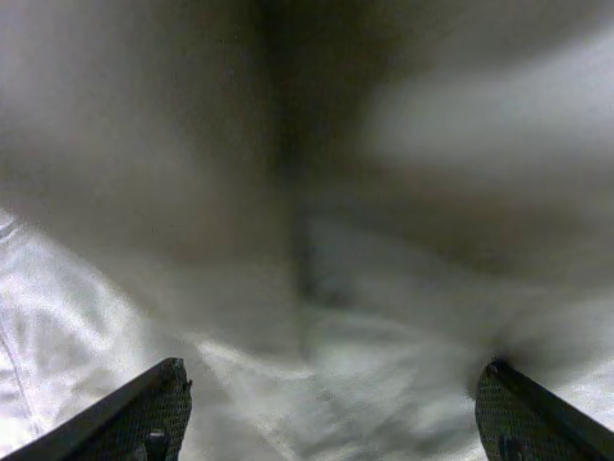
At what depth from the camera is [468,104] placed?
0.113 metres

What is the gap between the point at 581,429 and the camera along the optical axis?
60mm

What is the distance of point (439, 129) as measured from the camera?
0.117 metres

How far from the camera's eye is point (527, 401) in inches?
2.79

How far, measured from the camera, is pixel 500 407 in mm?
83

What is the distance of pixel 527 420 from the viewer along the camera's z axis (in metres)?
0.071

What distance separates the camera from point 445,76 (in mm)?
114

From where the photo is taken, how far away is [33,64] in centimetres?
15.8

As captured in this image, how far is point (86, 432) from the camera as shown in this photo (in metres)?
0.063
